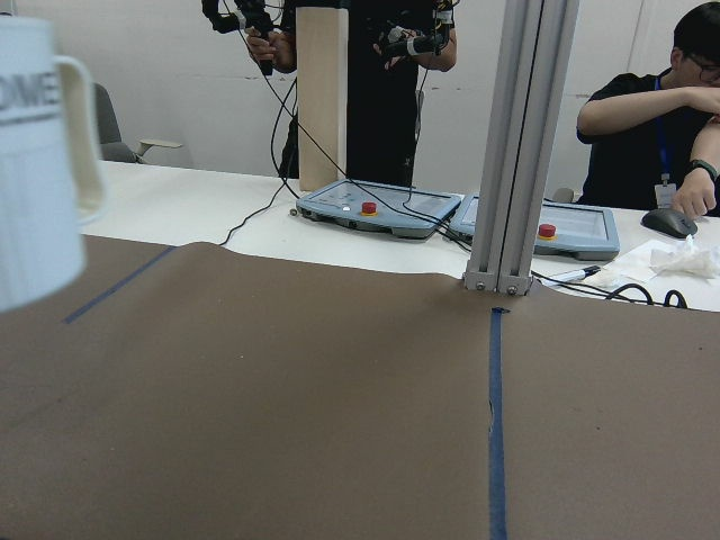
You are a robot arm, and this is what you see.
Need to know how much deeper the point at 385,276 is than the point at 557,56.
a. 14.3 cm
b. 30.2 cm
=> a
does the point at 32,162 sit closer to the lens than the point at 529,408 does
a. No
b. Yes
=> b
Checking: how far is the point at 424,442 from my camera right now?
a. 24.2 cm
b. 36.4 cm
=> b
